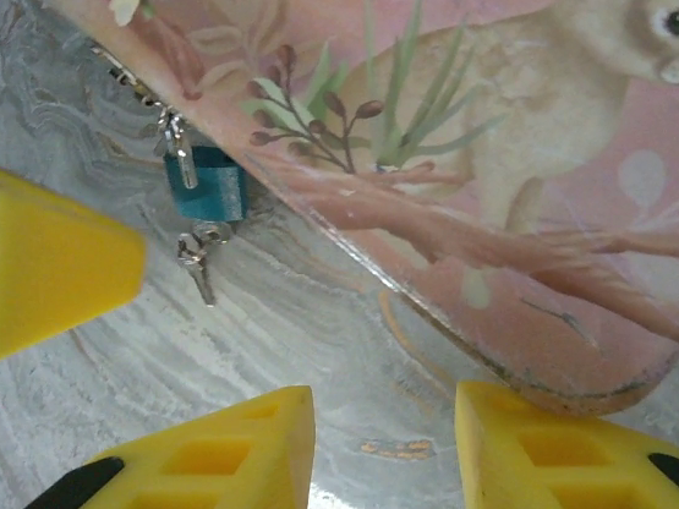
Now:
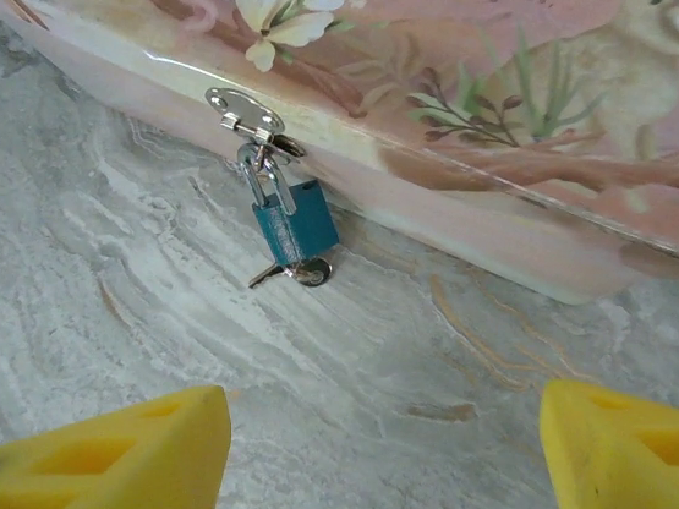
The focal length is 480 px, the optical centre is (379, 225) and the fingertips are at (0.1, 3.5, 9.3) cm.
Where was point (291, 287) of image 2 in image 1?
[236, 315]
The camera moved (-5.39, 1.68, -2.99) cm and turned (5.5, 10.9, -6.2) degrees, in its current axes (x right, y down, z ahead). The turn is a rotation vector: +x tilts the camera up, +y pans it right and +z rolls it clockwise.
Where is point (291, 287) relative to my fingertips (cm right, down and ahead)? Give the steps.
Same point in image 1: (236, 315)
Lens distortion: small
Corrected for the turn = (236, 315) rotated by (-5.5, -10.9, 6.2) degrees = (112, 350)
Disparity in x = 112 - 291 = -179 px
Pixels from centre = 112 - 379 = -267 px
Depth = (focal length * move right - pixels from centre * move ahead) / disparity = (480 * (-5.39) - (-267) * (-2.99)) / (-179) = (-2587.2 - 798.33) / (-179) = -3385.53 / (-179) = 18.9 cm
Right of the camera = (x - centre x) * depth / focal length = (291 - 379) * 18.9 / 480 = -3.5 cm
Down from the camera = (y - centre y) * depth / focal length = (287 - 225) * 18.9 / 480 = 2.4 cm
From the fingertips = (right, down, depth) - fingertips = (-3.5, 2.4, 18.9) - (0.1, 3.5, 9.3) = (-3.6, -1.1, 9.6) cm
Between the fingers? no
